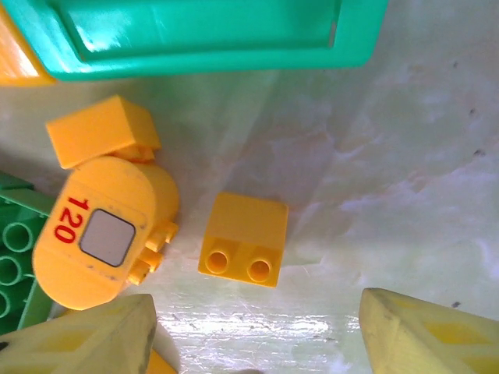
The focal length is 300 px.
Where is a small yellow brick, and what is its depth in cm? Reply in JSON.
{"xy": [244, 238], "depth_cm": 12.5}
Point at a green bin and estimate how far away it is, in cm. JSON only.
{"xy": [195, 31], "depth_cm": 10.4}
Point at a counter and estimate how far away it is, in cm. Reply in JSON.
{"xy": [405, 156], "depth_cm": 14.0}
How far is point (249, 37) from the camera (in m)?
0.11
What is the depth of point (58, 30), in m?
0.10
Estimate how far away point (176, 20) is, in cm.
10.1
